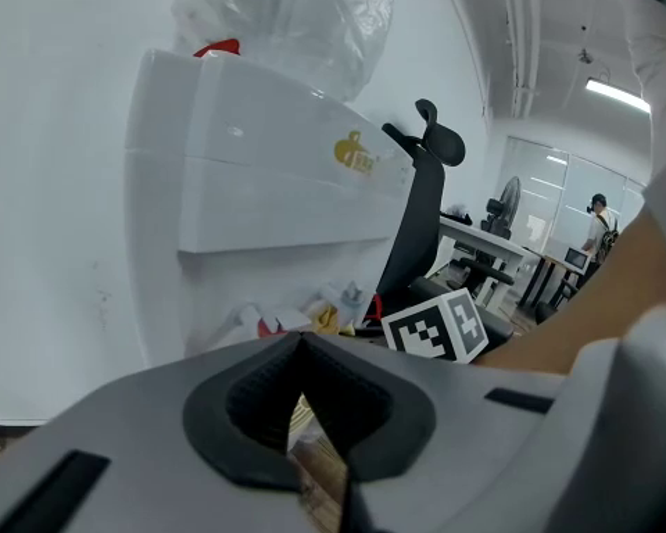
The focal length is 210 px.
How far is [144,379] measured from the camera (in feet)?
0.18

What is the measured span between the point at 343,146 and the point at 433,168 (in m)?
0.75

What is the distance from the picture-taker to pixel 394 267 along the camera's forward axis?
26.92 inches

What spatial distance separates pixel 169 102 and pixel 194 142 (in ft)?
0.07

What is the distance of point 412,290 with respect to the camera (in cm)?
45.1

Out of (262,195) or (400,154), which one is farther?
(400,154)

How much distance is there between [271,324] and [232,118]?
12.9 centimetres

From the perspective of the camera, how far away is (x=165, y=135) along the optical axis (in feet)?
0.18

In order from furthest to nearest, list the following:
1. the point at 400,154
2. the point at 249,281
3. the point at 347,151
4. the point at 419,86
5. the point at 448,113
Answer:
the point at 448,113 → the point at 419,86 → the point at 400,154 → the point at 249,281 → the point at 347,151

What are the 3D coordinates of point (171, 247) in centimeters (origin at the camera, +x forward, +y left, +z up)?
(8.0, 7.5, 0.7)

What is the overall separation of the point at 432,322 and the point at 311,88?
0.654 feet

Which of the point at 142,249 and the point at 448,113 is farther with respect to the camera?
the point at 448,113

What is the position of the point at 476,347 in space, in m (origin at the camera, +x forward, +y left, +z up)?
(0.181, -0.135, -0.079)

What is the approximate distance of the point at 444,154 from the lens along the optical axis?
635mm

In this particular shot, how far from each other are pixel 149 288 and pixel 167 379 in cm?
4.9

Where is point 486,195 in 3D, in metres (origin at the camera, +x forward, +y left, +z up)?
(2.603, -2.211, 0.920)

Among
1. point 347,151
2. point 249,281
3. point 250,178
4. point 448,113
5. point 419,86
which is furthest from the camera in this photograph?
point 448,113

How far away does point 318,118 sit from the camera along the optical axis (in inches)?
4.04

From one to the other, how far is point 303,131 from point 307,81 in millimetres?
102

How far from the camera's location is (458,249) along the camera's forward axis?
0.98 meters

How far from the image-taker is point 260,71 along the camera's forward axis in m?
0.07

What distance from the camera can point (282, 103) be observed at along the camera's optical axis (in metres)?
0.08

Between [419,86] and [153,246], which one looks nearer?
[153,246]
